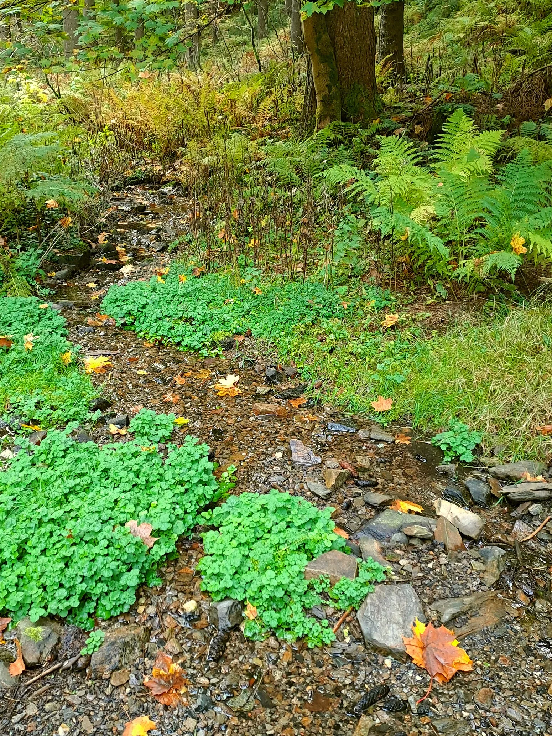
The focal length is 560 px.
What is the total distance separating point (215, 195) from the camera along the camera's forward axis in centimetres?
619

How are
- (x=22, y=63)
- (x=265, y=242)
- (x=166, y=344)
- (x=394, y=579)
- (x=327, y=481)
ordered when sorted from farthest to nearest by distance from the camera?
(x=22, y=63)
(x=265, y=242)
(x=166, y=344)
(x=327, y=481)
(x=394, y=579)

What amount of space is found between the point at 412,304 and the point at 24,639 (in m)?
3.65

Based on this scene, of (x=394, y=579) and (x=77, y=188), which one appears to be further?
(x=77, y=188)

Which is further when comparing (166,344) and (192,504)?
(166,344)

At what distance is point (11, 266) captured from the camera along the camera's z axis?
508 cm

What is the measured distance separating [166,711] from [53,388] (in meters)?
2.35

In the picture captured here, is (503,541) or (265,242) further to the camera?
(265,242)

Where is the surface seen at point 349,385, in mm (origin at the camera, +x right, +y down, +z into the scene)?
(524, 124, 4064)

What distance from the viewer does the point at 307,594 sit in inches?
106

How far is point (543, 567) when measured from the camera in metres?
2.92

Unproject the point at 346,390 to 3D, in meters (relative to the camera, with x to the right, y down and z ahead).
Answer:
(0.50, 0.16, 4.03)

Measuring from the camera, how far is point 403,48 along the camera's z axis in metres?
9.67

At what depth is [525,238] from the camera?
435cm

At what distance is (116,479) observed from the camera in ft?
10.0

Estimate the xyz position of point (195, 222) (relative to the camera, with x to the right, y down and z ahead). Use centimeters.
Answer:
(-85, -152, 585)

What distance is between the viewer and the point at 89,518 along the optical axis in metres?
2.74

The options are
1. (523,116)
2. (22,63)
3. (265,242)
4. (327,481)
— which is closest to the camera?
(327,481)

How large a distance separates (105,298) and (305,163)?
106 inches

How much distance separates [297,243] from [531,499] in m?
3.12

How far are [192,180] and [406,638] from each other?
18.7ft

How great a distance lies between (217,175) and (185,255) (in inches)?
53.3

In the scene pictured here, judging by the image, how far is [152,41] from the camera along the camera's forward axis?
5165mm
